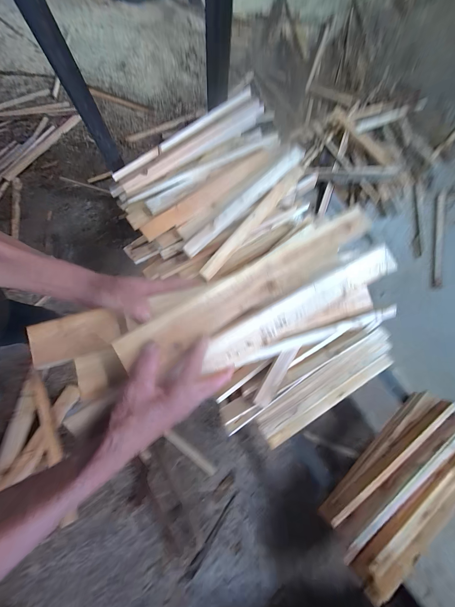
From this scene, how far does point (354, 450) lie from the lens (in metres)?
0.795

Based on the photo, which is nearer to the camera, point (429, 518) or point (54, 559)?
point (429, 518)

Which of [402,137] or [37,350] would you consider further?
[402,137]

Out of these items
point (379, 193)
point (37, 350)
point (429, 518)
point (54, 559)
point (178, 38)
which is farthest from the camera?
point (178, 38)

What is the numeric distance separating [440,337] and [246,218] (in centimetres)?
129.0

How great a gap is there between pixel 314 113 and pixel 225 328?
1.395 meters

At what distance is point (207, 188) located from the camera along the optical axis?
65.0 cm

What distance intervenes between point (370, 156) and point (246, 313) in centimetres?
119.9

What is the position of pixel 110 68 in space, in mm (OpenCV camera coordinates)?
(-579, -1165, 1069)

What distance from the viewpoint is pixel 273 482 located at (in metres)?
0.789

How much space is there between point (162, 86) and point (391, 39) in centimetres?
129.8

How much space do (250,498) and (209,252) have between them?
34.35 inches

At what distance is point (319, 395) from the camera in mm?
666

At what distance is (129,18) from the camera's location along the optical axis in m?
1.092

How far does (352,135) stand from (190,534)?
1814mm

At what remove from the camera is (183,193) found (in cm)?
62.5

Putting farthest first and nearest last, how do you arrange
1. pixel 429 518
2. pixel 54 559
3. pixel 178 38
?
pixel 178 38, pixel 54 559, pixel 429 518

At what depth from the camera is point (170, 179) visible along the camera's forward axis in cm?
65.1

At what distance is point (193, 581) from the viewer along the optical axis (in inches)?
28.24

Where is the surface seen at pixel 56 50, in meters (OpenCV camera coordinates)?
(-0.338, -0.498, 0.425)

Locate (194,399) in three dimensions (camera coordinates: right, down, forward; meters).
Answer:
(-0.038, 0.111, 0.248)

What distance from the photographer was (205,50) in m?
1.211

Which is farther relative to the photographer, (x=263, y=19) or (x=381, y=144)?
(x=263, y=19)
